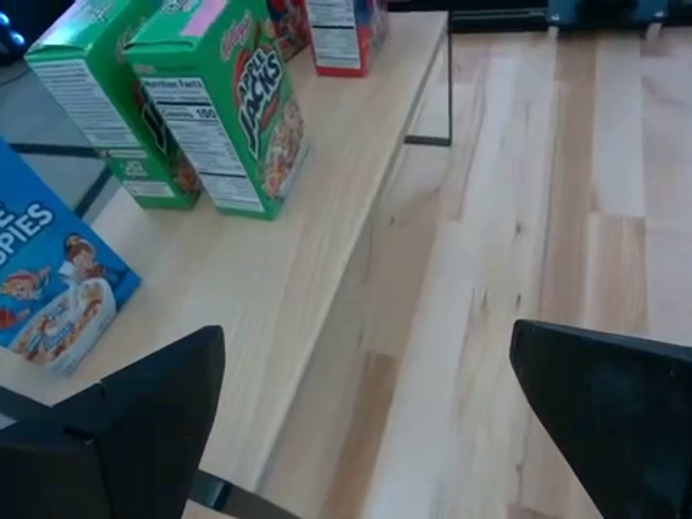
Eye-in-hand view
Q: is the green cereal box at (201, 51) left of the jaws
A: yes
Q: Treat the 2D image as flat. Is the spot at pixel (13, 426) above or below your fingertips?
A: Below.
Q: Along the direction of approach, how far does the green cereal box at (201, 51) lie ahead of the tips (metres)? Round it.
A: 0.14 m forward.
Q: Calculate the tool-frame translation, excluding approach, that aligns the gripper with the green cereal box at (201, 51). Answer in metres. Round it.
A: 0.07 m left, then 0.07 m up.
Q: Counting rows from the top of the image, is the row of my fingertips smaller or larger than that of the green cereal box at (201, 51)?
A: Larger.
